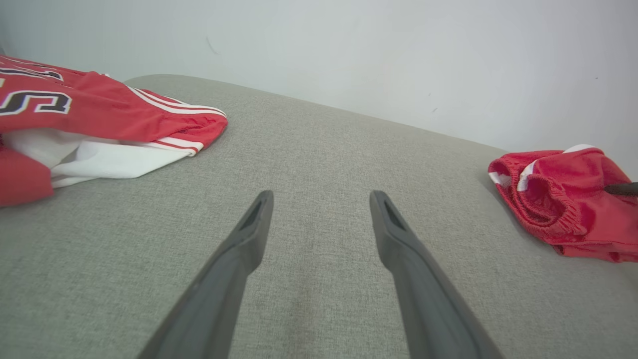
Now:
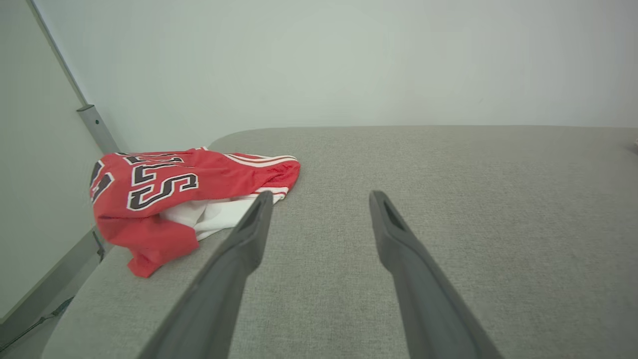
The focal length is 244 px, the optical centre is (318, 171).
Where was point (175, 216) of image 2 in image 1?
[24, 146]
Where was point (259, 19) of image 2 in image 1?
out of view
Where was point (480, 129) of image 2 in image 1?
[429, 133]
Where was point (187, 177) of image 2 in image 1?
[54, 97]
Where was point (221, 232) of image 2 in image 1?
[94, 182]
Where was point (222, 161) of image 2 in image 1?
[121, 93]
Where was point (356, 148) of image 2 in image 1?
[301, 121]
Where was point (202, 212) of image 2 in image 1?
[73, 151]
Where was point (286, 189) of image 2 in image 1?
[200, 145]
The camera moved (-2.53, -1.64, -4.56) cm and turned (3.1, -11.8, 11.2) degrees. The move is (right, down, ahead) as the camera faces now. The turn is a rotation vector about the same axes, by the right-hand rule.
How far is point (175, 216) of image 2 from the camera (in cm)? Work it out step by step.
In image 1: (24, 146)
Lens distortion: too large to triangulate
Depth by eye ≈ 24.6 cm
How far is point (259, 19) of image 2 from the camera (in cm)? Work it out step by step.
In image 1: out of view, so can't triangulate
Depth by eye ≈ 54.4 cm
